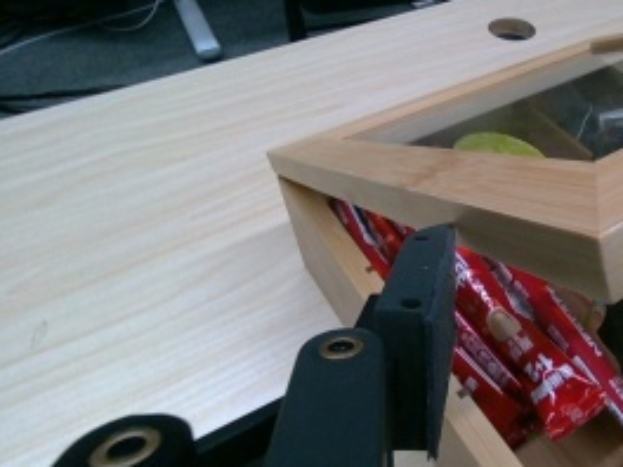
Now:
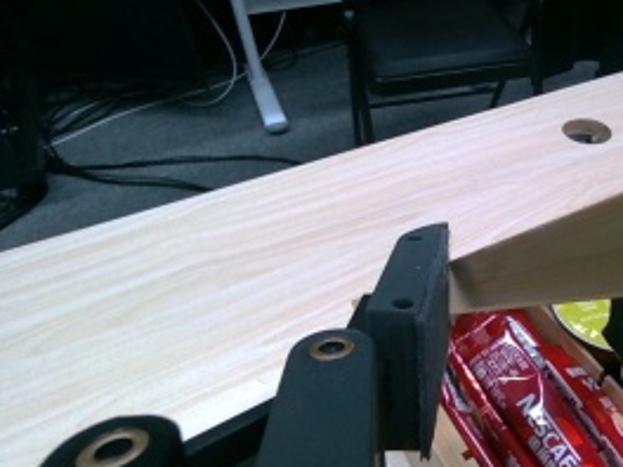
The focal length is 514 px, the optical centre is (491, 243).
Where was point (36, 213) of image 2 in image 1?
out of view
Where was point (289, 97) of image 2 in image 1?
[221, 23]
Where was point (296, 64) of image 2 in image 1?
out of view
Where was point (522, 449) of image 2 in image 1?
hidden
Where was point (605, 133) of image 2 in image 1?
[529, 31]
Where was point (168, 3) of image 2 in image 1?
out of view
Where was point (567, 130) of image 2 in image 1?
[492, 29]
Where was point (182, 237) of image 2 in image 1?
[105, 127]
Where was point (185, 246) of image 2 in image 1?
[108, 136]
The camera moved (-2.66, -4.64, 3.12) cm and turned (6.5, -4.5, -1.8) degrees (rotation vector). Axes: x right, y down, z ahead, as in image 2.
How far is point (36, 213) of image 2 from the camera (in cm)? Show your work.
In image 1: out of view, so can't triangulate
Depth by eye ≈ 131.0 cm
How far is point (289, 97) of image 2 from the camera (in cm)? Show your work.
In image 1: (221, 23)
Lens distortion: small
Corrected for the turn = (221, 23) rotated by (-6.5, 4.5, 1.8) degrees = (286, 88)
Disparity in y = 88 − 97 = -9 px, too small to triangulate
Depth by eye ≈ 182.1 cm
